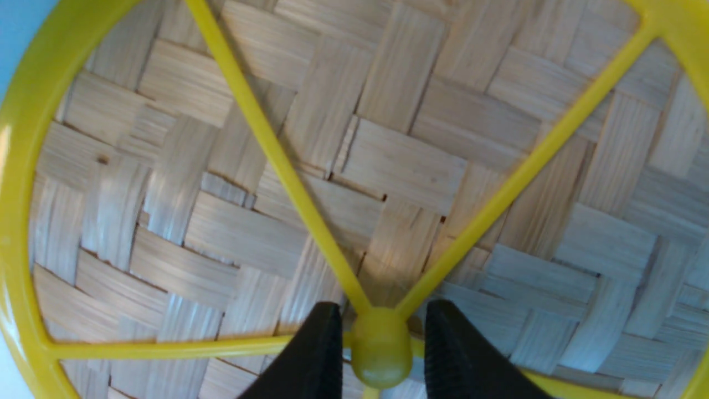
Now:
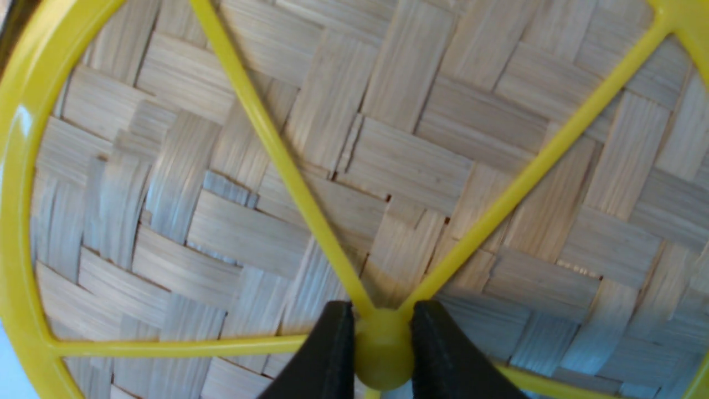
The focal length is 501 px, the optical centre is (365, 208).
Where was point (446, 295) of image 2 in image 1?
moved
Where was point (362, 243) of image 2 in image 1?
moved
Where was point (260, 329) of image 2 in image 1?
moved
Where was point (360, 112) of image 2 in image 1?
moved
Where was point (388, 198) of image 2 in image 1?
moved
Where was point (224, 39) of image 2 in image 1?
moved
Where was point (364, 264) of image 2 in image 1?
moved
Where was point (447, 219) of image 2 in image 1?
moved
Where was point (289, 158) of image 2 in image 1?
moved
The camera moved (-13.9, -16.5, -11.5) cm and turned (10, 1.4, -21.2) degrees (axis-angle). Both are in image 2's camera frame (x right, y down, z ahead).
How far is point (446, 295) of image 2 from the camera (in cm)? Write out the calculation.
Same point in image 1: it moved, so can't triangulate
Depth ≈ 12.8 cm
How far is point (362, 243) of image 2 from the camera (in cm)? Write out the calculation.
Same point in image 1: it moved, so can't triangulate
Depth ≈ 12.6 cm
